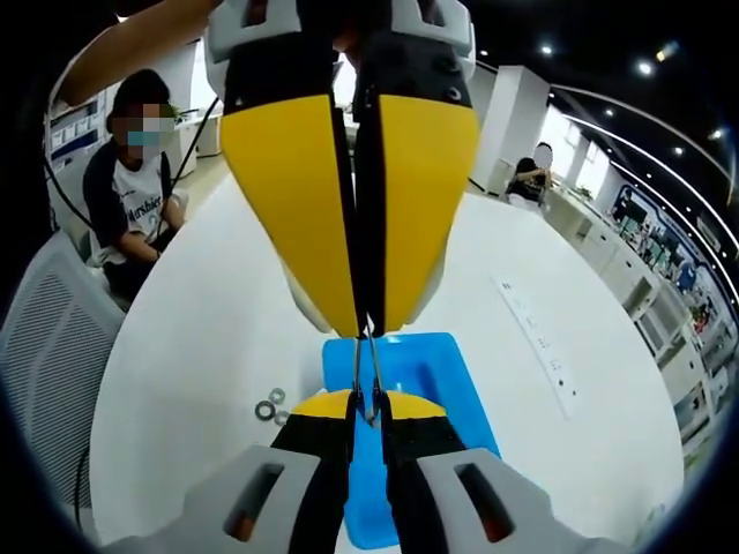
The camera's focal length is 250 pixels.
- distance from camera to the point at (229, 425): 16.1 cm
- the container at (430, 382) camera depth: 23.1 cm
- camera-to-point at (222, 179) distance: 234.8 cm
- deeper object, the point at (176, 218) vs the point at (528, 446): the point at (176, 218)
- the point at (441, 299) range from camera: 33.7 cm
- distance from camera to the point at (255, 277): 30.1 cm
